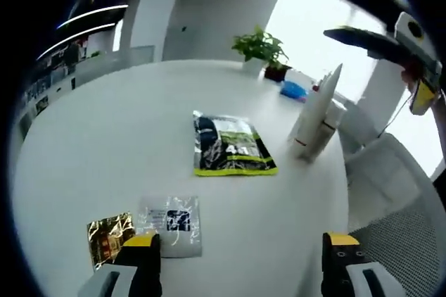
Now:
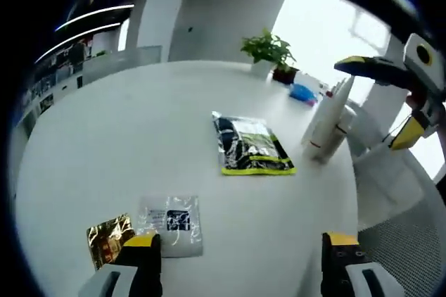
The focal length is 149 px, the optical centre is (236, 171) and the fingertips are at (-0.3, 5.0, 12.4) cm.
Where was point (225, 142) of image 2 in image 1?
[203, 141]
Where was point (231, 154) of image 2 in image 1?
[209, 154]
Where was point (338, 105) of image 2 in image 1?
[324, 99]
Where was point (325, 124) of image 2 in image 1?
[310, 121]
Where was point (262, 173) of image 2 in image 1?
[241, 173]
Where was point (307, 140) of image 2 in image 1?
[292, 138]
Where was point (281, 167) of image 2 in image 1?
[262, 166]
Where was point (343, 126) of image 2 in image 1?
[330, 122]
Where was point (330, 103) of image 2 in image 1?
[316, 97]
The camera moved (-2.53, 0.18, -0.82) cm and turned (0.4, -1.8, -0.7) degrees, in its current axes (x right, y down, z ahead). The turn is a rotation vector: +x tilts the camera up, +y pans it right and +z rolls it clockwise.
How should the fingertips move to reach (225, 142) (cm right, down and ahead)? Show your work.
Match in image 1: (203, 141)
Lens distortion: small
With the camera's turn undone = (203, 141) rotated by (-0.4, 1.8, 0.7) degrees = (208, 142)
Disparity in x = 208 − 225 = -17 px
Pixels from centre = 208 − 236 = -28 px
Depth = (focal length × move right − pixels from centre × move ahead) / disparity = (149 × (-2.53) − (-28) × (-0.82)) / (-17) = (-376.97 − 22.96) / (-17) = -399.93 / (-17) = 23.5 cm
Right of the camera = (x − centre x) × depth / focal length = (225 − 236) × 23.5 / 149 = -1.7 cm
Down from the camera = (y − centre y) × depth / focal length = (142 − 171) × 23.5 / 149 = -4.6 cm
From the fingertips = (right, down, depth) − fingertips = (-1.7, -4.6, 23.5) − (-0.3, 5.0, 12.4) = (-1.4, -9.6, 11.1) cm
If I closed now, would that point be between the fingertips? no
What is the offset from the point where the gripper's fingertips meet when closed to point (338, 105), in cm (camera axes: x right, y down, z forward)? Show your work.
Match in image 1: (324, 99)
Lens distortion: too large to triangulate
Estimated depth ≈ 17.7 cm
Right of the camera ≈ 15.9 cm
Down from the camera ≈ -10.4 cm
From the fingertips = (right, down, depth) − fingertips = (15.9, -10.4, 17.7) − (-0.3, 5.0, 12.4) = (16.2, -15.4, 5.3) cm
If I closed now, would that point be between the fingertips? no
